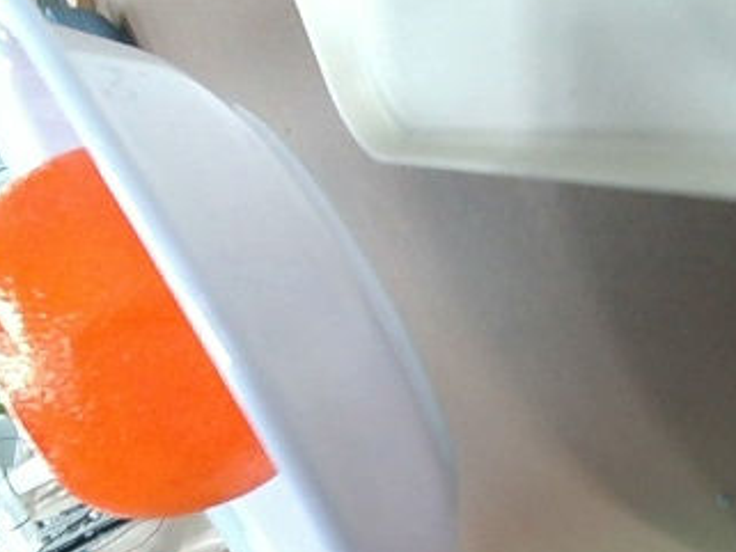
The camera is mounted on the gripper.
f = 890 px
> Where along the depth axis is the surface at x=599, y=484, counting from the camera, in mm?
344 millimeters
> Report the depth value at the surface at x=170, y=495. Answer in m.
0.166 meters
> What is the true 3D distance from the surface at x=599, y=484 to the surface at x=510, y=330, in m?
0.072 meters
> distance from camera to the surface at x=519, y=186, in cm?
30.0 centimeters
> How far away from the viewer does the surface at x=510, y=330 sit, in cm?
36.4 centimeters
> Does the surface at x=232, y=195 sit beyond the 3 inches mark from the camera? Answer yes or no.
yes
